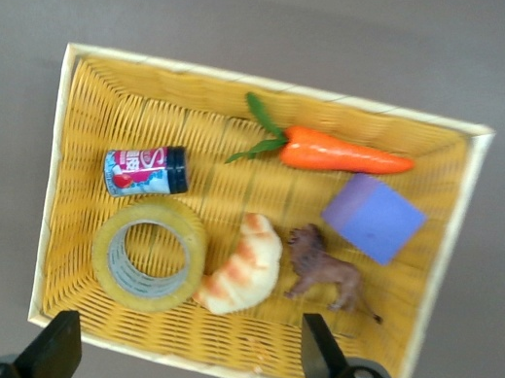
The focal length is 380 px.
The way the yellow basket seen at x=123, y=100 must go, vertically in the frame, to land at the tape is down.
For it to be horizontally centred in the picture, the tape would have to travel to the right.
